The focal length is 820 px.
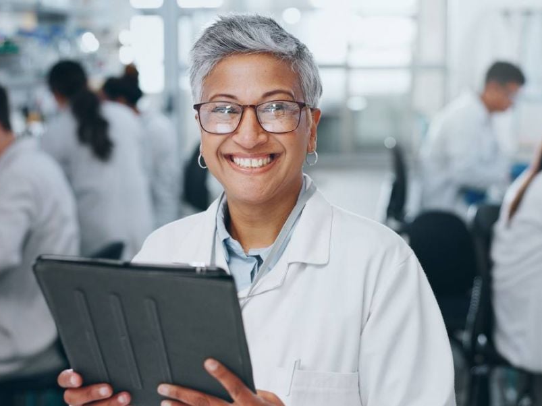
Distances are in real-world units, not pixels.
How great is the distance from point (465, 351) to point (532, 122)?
16.5ft

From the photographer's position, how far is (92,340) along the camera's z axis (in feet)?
3.29

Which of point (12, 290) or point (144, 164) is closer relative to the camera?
point (12, 290)

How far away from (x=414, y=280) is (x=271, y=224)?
9.4 inches

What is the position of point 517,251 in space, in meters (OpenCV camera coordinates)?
(0.74, 0.14, 2.45)

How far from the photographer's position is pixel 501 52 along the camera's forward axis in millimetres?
7678

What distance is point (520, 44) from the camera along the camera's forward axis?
24.1ft

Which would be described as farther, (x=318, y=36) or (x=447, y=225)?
(x=318, y=36)

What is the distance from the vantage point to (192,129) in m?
7.79

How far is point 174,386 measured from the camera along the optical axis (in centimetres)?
98

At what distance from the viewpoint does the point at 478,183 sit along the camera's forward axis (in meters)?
4.28

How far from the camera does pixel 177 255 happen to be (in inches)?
49.9

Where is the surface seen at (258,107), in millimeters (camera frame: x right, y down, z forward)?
(-17, -131, 1125)

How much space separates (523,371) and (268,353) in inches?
62.1

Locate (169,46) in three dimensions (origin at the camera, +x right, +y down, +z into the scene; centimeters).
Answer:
(-72, -111, 582)

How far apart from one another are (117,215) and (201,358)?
2581 mm

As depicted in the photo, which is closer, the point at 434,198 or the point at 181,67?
the point at 434,198

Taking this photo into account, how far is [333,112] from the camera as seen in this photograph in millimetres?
9497

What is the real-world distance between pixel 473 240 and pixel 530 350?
17.2 inches

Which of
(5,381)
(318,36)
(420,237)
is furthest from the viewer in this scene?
(318,36)

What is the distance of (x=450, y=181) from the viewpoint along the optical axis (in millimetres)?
4336

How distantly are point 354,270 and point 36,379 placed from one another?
4.82 ft

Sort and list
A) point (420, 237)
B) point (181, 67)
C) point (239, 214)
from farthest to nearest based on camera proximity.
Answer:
point (181, 67) → point (420, 237) → point (239, 214)
